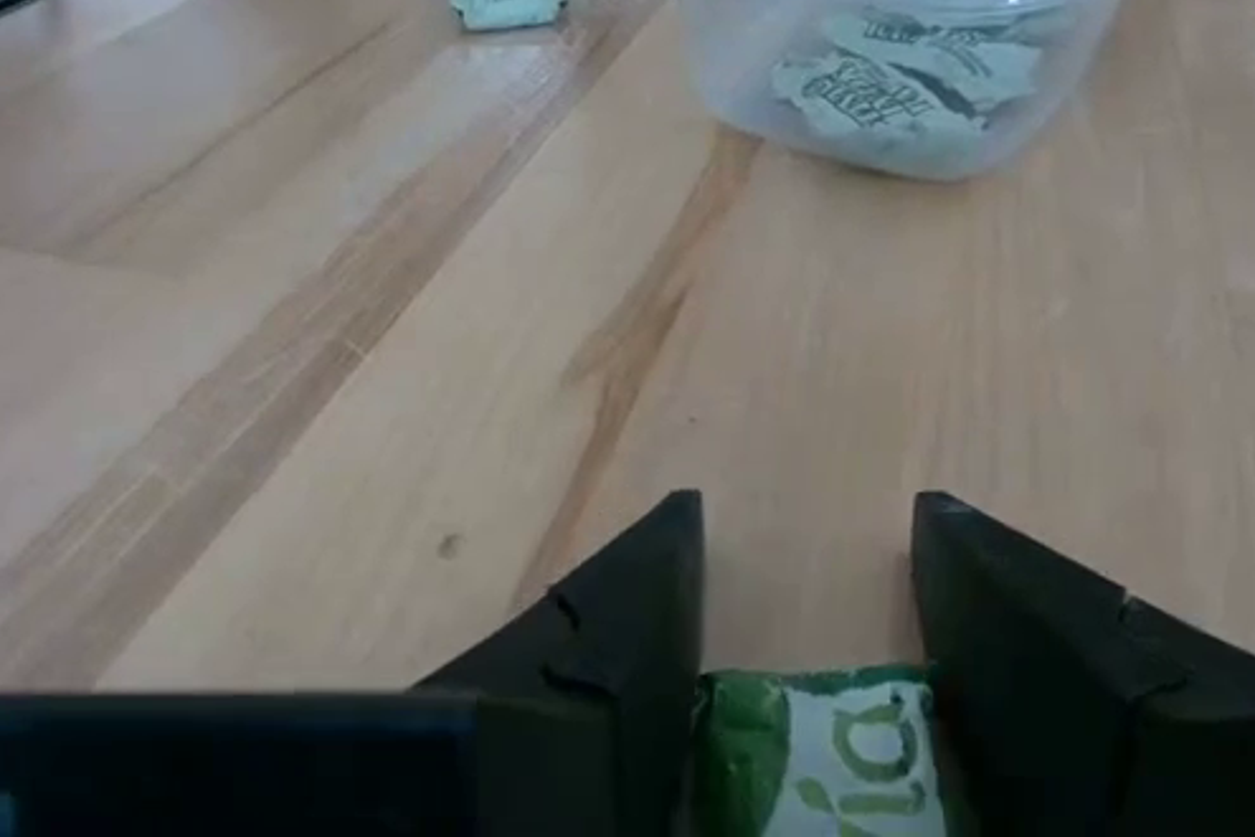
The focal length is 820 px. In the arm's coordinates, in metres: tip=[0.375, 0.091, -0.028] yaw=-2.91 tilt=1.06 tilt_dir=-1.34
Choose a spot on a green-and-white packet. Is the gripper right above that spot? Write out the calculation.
Green-and-white packet: pixel (827, 734)
Where the gripper would land: (796, 574)
Offset right in the picture ≈ 0.000 m
Offset up in the picture ≈ -0.031 m
Picture right, in the arm's axes = (cos(yaw), sin(yaw)) = (cos(-2.91), sin(-2.91)) = (-0.973, -0.230)
Picture up, in the arm's axes = (-sin(yaw), cos(yaw)) = (0.230, -0.973)
Move = offset right × picture right + offset up × picture up = 0.000 × (-0.973, -0.230) + (-0.031) × (0.230, -0.973) = (-0.007, 0.030) m
Target = tip + move = (0.375, 0.091) + (-0.007, 0.030) = (0.368, 0.121) m
Length of the move = √((-0.007)² + 0.030²) = 0.031 m
Lined up (within 0.02 m)? 0.031 ≥ 0.02, so no
